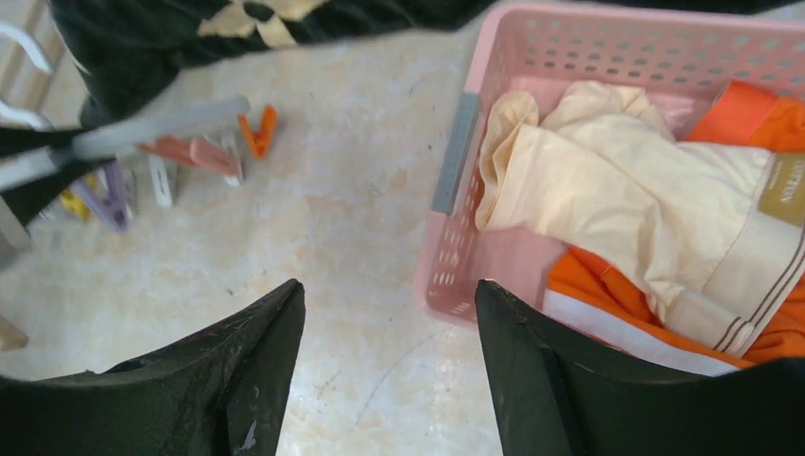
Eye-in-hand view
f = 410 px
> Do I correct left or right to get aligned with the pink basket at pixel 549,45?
right
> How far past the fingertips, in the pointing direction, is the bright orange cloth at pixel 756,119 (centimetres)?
14.1
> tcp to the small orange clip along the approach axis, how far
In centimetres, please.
23.9
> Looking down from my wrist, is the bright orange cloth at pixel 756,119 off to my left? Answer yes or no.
No.
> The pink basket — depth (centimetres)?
28.7
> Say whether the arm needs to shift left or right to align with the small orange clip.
left
